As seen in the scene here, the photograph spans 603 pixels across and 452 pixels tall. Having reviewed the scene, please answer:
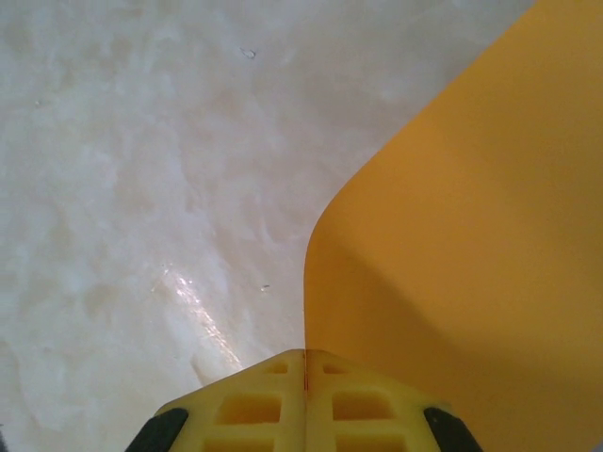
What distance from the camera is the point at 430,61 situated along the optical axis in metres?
0.131

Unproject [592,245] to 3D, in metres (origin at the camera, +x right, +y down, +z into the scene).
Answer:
(0.080, 0.004, 0.101)

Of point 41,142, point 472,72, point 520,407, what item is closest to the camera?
point 520,407

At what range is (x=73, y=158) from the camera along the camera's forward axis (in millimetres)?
163

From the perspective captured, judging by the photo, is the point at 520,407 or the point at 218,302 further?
the point at 218,302

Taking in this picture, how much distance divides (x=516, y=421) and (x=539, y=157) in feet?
0.248

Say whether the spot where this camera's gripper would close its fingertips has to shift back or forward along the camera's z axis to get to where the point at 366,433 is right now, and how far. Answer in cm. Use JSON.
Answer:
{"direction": "back", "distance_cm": 3.5}

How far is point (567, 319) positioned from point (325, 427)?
81 mm

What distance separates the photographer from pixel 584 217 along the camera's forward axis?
0.338 feet

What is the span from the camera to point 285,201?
135 mm

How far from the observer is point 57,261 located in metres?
0.155

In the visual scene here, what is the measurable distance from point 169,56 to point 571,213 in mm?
162

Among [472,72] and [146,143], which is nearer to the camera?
[472,72]

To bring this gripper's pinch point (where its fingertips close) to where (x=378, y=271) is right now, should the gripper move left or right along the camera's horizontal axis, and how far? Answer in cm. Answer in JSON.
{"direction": "right", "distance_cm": 2.4}

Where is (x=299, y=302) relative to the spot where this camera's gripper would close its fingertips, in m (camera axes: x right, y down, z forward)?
(-0.001, -0.011, 0.033)

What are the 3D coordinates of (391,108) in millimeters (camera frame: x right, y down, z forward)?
(32, -43, 131)

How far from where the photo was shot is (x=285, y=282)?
129 mm

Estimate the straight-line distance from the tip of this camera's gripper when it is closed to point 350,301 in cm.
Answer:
3.3

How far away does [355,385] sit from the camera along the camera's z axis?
72 millimetres

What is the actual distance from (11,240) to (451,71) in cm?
19.5

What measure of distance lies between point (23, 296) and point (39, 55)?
0.118 meters

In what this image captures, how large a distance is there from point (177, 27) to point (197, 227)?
9.2cm

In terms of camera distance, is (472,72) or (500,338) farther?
(472,72)

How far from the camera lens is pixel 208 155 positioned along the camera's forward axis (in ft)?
0.480

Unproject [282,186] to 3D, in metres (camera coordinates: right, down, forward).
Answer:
(-0.007, -0.016, 0.136)

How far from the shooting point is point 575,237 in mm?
103

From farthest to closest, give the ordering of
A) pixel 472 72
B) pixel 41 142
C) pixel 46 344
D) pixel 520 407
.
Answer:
1. pixel 41 142
2. pixel 46 344
3. pixel 472 72
4. pixel 520 407
